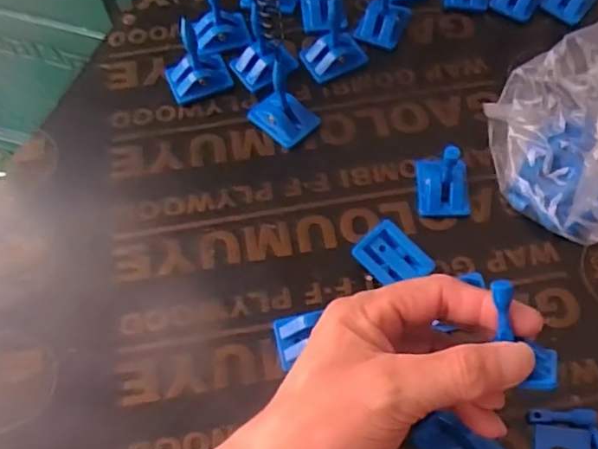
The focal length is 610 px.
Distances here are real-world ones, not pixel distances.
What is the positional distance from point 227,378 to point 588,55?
12.31 inches

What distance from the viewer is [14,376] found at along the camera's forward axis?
38.0cm

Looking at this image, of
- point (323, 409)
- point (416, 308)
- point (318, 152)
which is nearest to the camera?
point (323, 409)

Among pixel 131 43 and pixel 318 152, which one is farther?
pixel 131 43

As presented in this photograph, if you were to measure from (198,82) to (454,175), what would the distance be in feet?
0.661

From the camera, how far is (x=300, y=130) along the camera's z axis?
1.489 feet

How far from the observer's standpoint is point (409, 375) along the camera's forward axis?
0.855 ft

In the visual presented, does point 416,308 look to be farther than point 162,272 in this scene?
No

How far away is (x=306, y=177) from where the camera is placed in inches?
17.26

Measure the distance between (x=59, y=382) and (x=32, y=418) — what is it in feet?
0.081

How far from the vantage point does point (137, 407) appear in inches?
14.12

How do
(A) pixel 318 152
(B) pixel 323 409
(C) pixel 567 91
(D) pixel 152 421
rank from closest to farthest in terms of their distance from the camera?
1. (B) pixel 323 409
2. (D) pixel 152 421
3. (C) pixel 567 91
4. (A) pixel 318 152

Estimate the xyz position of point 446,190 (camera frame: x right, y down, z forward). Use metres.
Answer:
(0.100, -0.022, 0.414)

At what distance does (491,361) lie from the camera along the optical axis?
0.267 metres

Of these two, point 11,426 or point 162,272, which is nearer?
point 11,426

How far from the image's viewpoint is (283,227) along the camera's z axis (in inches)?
16.48

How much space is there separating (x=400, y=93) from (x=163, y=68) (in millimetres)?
185

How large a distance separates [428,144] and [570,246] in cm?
12.2

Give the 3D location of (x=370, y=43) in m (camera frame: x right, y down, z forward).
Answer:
(0.057, -0.139, 0.491)

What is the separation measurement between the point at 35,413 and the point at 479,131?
35.1 centimetres

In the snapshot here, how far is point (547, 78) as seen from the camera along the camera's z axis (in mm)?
402

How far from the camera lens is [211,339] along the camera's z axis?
379mm

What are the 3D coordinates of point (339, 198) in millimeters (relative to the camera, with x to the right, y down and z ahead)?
(29, -17, 427)
